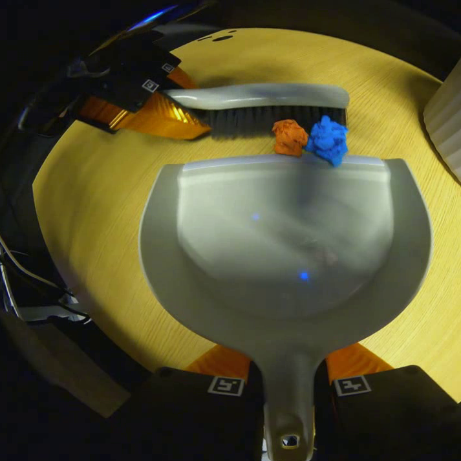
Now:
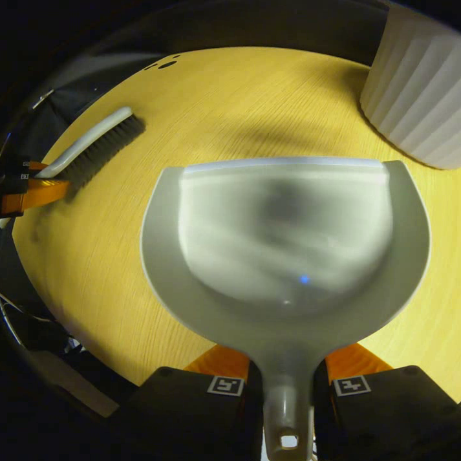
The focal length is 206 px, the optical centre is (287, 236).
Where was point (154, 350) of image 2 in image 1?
[162, 331]
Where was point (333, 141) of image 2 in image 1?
[390, 150]
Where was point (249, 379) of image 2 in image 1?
on the gripper
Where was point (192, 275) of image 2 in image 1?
[219, 266]
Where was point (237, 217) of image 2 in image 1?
[278, 215]
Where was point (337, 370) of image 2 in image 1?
on the gripper
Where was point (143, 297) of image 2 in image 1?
hidden
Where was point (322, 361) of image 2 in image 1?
on the gripper
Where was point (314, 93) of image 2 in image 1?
[377, 93]
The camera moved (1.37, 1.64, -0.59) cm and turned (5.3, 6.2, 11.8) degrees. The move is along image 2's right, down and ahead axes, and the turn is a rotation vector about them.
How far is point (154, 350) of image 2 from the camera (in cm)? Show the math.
Match in image 1: (162, 331)
Lens distortion: too large to triangulate
Depth ≈ 13.4 cm
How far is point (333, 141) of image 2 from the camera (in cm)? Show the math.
Match in image 1: (390, 150)
Lens distortion: too large to triangulate
Depth ≈ 19.0 cm
